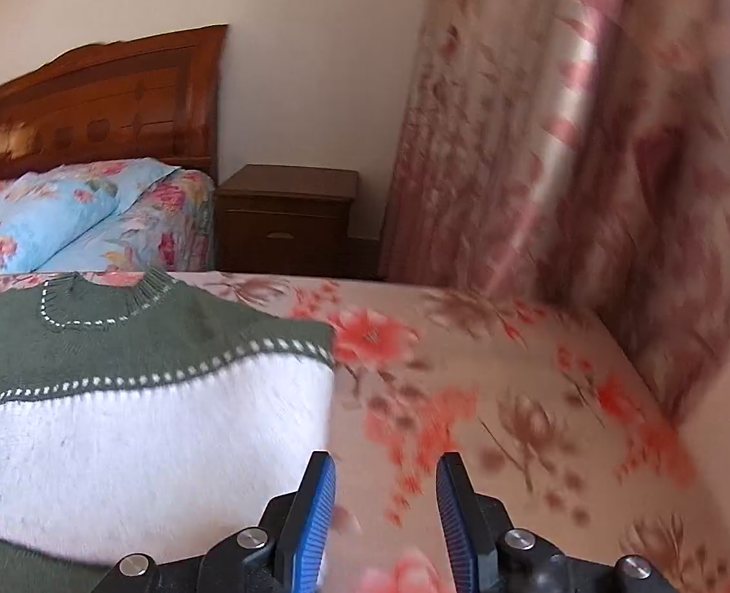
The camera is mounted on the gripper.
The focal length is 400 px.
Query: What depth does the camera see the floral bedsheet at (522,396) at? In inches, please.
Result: 10 in
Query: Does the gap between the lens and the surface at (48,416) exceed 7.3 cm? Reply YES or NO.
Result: YES
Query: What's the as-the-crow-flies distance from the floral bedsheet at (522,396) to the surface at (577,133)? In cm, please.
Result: 23 cm
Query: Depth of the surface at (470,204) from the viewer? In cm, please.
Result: 58 cm
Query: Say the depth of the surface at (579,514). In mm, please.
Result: 173 mm
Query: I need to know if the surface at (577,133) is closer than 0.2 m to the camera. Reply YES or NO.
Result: NO
